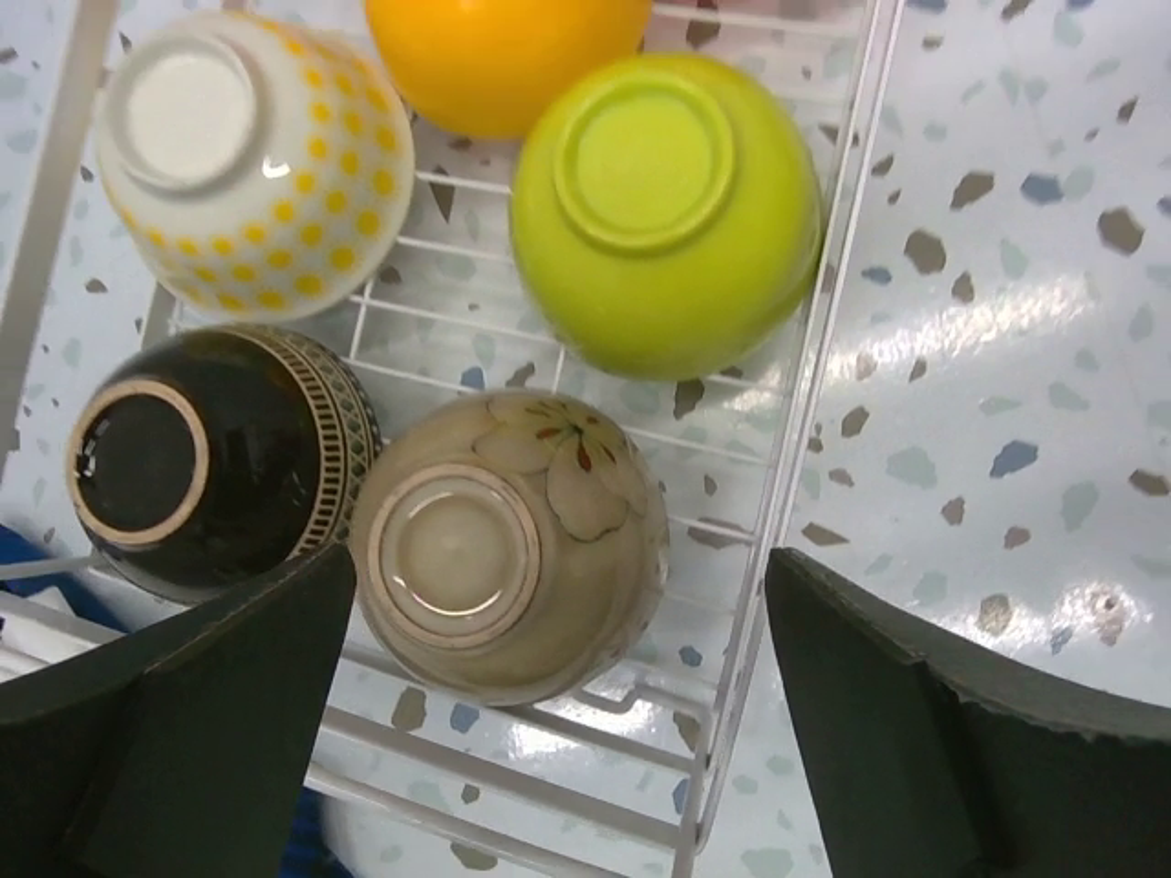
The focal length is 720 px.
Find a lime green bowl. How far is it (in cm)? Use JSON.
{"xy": [668, 224], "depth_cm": 20.0}
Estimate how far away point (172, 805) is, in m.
0.084
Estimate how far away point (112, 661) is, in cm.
8.6
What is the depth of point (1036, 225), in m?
0.278
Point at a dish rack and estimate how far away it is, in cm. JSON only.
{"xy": [441, 328], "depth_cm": 32.2}
